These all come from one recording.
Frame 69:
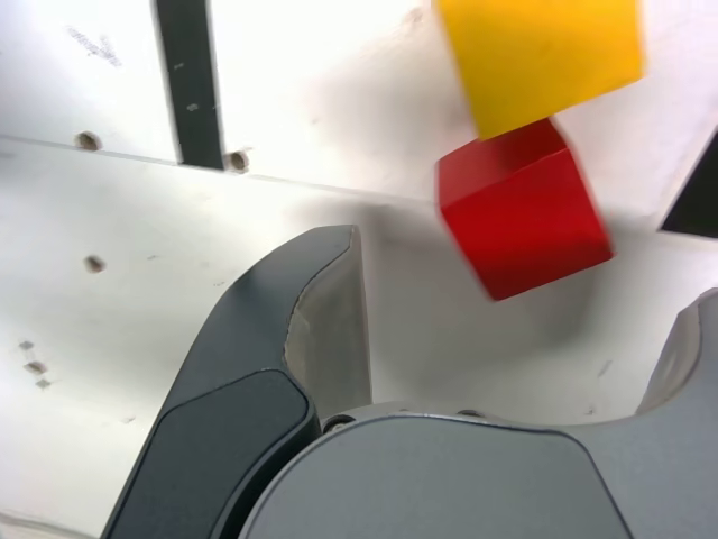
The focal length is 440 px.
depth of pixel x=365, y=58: 15cm
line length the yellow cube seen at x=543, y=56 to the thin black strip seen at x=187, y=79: 12cm
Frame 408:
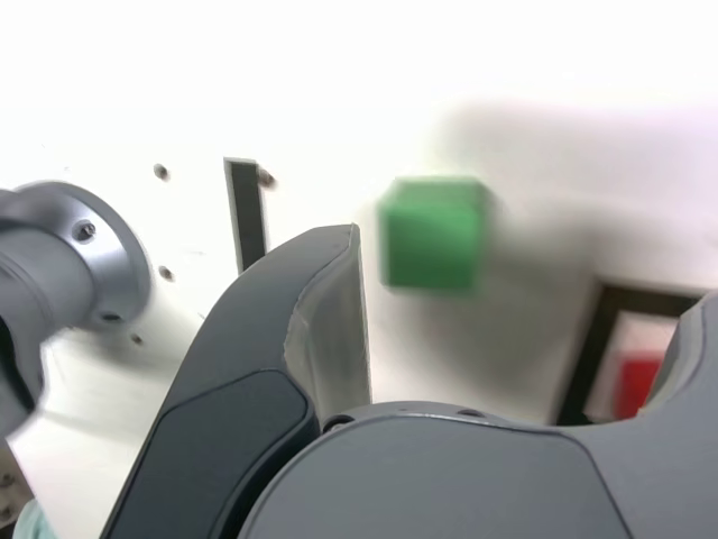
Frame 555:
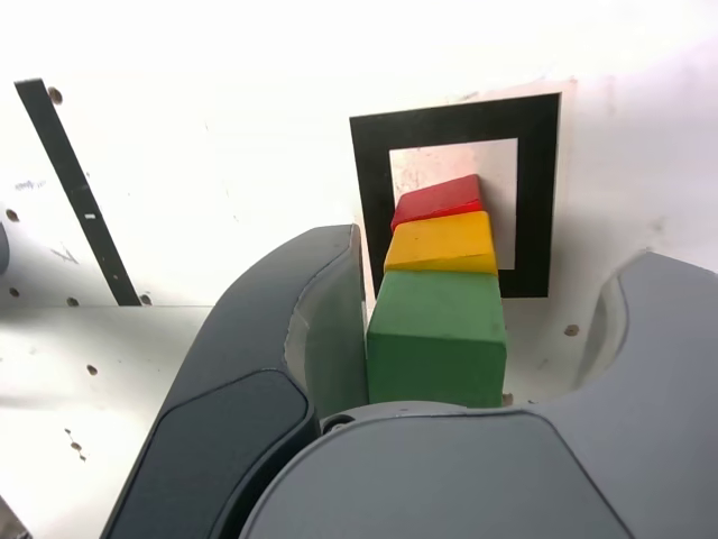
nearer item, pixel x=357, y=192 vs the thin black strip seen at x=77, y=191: pixel x=357, y=192
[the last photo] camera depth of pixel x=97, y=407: 38cm
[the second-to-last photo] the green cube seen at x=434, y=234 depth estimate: 18cm
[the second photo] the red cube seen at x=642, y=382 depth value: 21cm
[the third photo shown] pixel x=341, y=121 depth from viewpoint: 22cm
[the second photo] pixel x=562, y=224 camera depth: 20cm
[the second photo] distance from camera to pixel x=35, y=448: 43cm
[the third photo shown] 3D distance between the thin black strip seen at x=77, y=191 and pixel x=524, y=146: 26cm
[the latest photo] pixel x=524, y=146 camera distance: 21cm
